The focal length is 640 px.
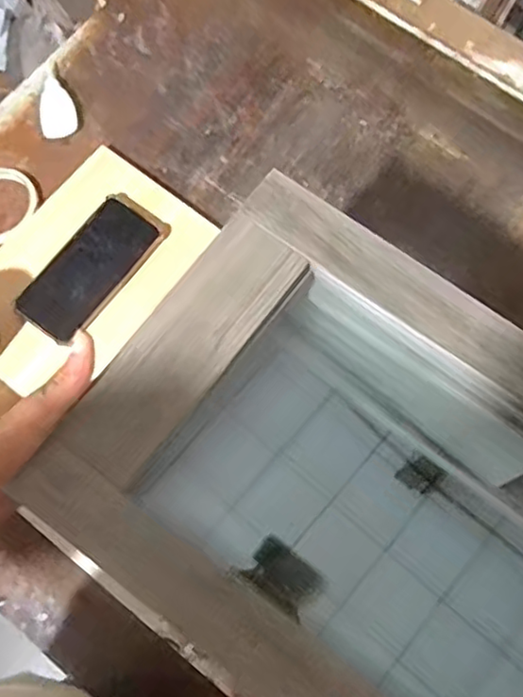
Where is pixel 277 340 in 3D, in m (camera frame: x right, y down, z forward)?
(0.013, -0.006, 0.540)

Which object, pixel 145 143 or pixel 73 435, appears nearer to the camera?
pixel 73 435

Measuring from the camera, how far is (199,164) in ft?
2.471

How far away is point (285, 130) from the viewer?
76.6cm

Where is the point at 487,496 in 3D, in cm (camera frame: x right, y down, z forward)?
(17.5, 11.5, 48.6)

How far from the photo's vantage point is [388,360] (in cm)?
53.0

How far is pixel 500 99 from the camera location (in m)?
0.736

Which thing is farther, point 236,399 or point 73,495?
point 236,399

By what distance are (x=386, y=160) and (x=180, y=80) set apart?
26.9cm

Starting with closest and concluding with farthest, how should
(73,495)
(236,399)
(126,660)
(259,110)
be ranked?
(73,495) → (236,399) → (126,660) → (259,110)

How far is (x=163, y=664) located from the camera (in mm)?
598

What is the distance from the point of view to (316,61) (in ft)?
2.616

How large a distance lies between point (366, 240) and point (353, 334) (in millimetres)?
103

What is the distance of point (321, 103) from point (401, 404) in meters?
0.425

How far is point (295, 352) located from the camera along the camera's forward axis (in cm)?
53.9

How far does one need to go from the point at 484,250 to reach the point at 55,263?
1.555 feet

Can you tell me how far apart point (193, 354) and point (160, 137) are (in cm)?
41.6

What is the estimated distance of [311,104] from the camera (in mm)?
776

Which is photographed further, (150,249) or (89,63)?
(89,63)

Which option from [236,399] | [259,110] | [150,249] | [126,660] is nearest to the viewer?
[236,399]

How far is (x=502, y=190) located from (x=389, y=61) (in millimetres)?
206

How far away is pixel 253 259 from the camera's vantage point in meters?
0.460

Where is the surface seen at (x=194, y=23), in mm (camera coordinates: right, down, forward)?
(-83, -404, 816)
